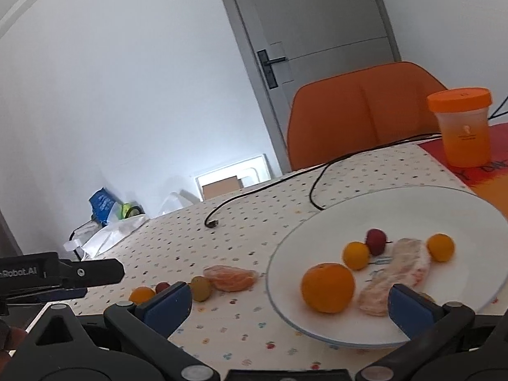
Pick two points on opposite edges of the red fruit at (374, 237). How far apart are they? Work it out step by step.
Actual size ≈ 2.6 cm
Opposite edges: (370, 229), (383, 253)
Size in pixels = sqrt((383 - 370)^2 + (253 - 229)^2) = 27 px
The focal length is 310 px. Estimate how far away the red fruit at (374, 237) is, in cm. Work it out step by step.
Depth = focal length * actual size / size in pixels = 310 * 2.6 / 27 = 29.9 cm
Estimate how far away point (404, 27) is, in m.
1.33
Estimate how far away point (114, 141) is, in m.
1.79
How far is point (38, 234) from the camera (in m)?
2.08
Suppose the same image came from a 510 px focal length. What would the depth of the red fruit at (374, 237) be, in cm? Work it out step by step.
Depth = focal length * actual size / size in pixels = 510 * 2.6 / 27 = 49.1 cm
